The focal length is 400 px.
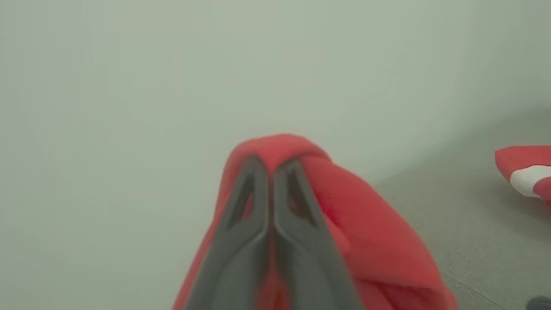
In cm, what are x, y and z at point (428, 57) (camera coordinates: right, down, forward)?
(32.6, -20.7, 83.7)

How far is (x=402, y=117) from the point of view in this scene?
2.828ft

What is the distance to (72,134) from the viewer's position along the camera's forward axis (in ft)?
1.650

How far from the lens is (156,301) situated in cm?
66.4

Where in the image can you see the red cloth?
(391, 252)

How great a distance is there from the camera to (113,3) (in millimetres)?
477

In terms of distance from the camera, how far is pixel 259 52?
2.009ft

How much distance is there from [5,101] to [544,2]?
1235 mm

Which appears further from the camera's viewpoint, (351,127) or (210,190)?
(351,127)

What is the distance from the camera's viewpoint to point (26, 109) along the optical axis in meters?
0.465

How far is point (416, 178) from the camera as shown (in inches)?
27.03

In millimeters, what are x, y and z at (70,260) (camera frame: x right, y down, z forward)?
(-282, 145, 557)

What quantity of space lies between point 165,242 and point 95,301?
0.425 ft

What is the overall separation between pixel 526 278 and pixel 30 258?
1.983 feet

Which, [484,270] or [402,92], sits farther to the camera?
[402,92]

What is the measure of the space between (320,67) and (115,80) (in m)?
0.340

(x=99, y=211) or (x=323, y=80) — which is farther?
(x=323, y=80)

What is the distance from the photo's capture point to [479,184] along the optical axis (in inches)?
24.19
